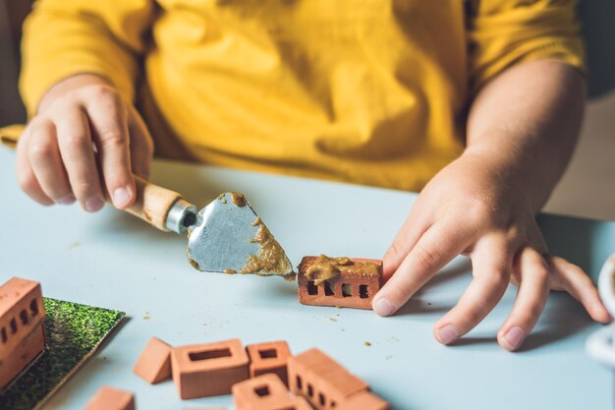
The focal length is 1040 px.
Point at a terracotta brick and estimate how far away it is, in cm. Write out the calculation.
Location: (340, 285)
Edges: (299, 287), (381, 284)
Size in the image = sqrt((381 - 299)^2 + (287 - 284)^2) = 82 px
Actual size ≈ 3.5 cm
Distance from the camera = focal length * actual size / size in the image = 1040 * 3.5 / 82 = 44.4 cm
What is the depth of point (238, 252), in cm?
44.7
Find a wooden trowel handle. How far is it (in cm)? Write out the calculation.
Location: (162, 207)
Edges: (137, 193), (192, 224)
Size in the image = sqrt((192 - 137)^2 + (224 - 193)^2) = 63 px
Actual size ≈ 2.8 cm
Distance from the camera = focal length * actual size / size in the image = 1040 * 2.8 / 63 = 46.2 cm
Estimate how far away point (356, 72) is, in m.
0.592
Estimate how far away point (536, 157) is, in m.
0.519
